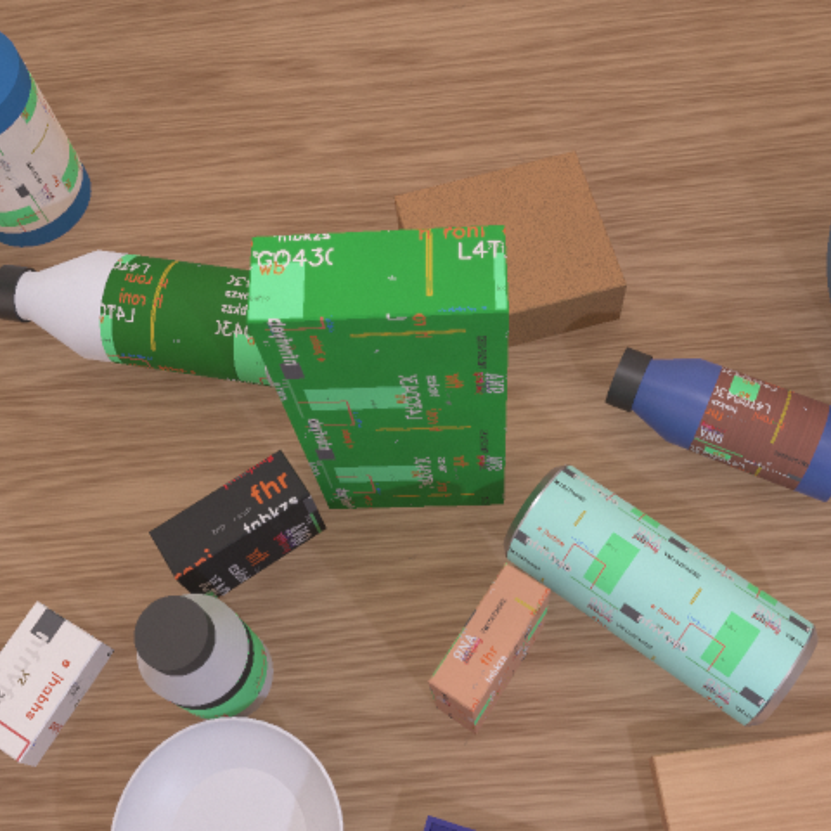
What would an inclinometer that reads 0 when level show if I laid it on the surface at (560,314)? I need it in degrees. 90 deg
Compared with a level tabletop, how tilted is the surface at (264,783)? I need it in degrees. 1 deg
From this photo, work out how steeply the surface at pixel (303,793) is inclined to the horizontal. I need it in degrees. 32 deg
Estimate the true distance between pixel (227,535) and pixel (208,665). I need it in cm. 6.7 centimeters
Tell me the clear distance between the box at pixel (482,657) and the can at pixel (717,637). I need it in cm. 1.2 centimeters
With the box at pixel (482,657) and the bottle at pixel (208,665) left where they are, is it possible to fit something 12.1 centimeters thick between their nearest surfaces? no
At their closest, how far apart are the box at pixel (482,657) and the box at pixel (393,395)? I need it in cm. 5.0 centimeters
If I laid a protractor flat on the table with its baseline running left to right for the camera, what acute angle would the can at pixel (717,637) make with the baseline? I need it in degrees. 37 deg
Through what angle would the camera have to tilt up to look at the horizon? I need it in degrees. 66 deg
